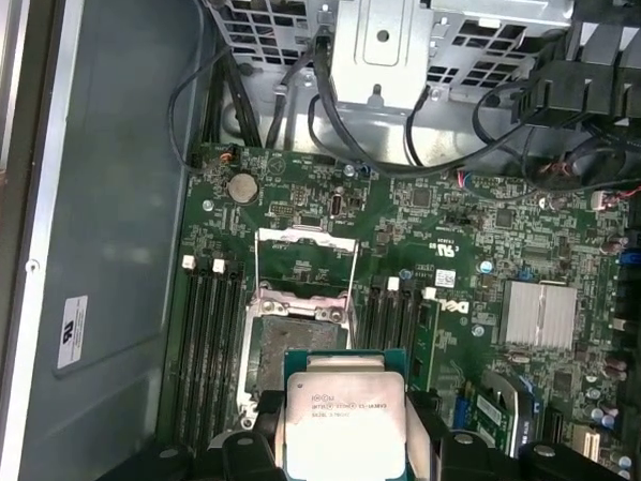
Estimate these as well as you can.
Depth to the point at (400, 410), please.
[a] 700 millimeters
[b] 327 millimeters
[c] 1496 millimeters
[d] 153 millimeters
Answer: d
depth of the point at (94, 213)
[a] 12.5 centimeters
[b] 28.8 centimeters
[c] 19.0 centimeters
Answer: c
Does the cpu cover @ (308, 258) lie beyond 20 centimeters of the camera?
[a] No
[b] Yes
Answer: b
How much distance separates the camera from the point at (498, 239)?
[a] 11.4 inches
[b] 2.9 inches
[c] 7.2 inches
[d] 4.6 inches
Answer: a
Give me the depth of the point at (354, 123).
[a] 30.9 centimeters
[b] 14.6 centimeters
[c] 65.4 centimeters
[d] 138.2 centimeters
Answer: a
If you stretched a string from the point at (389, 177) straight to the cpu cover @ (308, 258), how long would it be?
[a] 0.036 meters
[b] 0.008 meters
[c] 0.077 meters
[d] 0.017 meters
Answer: c
